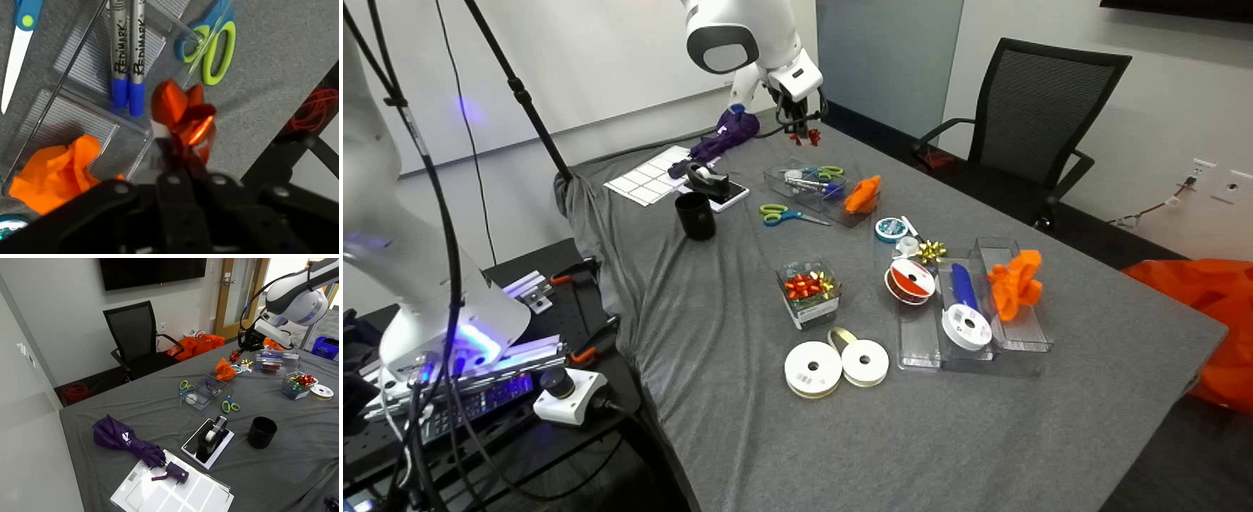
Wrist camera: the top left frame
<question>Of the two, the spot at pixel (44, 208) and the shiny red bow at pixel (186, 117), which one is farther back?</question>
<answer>My answer is the spot at pixel (44, 208).</answer>
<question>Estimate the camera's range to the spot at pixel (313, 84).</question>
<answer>Somewhere near 62.6 cm.</answer>
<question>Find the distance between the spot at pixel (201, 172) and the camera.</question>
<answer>Approximately 14.0 cm.</answer>
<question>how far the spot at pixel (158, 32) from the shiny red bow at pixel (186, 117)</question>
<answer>Estimated: 27.6 cm.</answer>
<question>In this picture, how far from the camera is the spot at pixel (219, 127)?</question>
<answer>The camera is 54.0 cm from the spot at pixel (219, 127).</answer>
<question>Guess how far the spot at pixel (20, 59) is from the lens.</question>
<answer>The spot at pixel (20, 59) sits about 33.8 cm away.</answer>
